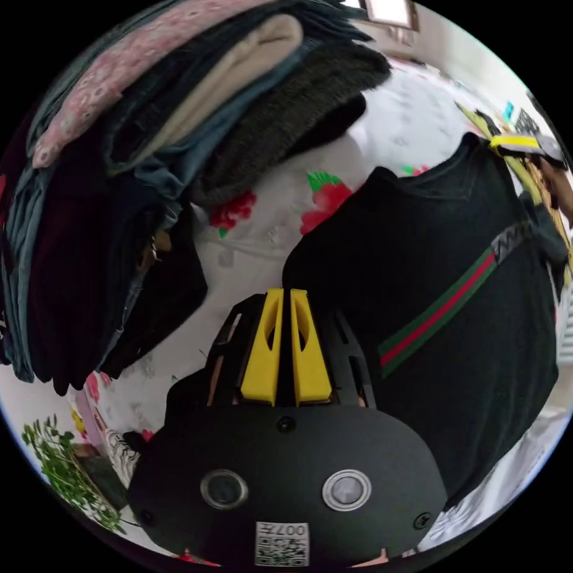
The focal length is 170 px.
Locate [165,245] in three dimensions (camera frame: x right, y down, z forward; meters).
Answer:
(-0.119, -0.041, 0.144)

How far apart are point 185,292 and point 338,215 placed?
0.180m

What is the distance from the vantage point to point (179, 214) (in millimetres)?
160

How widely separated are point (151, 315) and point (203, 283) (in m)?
0.080

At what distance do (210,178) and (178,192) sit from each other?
0.046 m

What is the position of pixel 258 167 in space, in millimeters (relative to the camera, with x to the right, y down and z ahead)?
(-31, -131, 163)

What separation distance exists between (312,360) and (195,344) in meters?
0.156

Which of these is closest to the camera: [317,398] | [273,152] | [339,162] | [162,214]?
[317,398]

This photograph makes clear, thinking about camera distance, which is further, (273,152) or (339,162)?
(339,162)

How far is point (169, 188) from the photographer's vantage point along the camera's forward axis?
112 millimetres

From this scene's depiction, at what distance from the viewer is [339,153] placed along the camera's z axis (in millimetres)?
191

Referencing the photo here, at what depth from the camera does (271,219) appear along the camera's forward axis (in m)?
0.186

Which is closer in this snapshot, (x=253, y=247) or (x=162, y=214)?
(x=162, y=214)

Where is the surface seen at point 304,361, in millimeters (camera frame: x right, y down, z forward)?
(8, 33, 71)

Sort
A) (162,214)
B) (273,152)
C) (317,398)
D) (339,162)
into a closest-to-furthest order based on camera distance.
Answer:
(317,398)
(162,214)
(273,152)
(339,162)

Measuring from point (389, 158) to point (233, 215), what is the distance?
0.230m

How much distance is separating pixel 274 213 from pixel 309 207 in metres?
0.040

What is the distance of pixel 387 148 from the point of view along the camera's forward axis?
0.180 m

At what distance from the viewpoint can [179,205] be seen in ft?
0.502

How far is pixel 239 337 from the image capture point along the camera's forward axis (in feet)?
0.264

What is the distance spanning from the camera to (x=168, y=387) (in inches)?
6.62

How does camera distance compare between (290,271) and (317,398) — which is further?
(290,271)

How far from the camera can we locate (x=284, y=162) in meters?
0.202
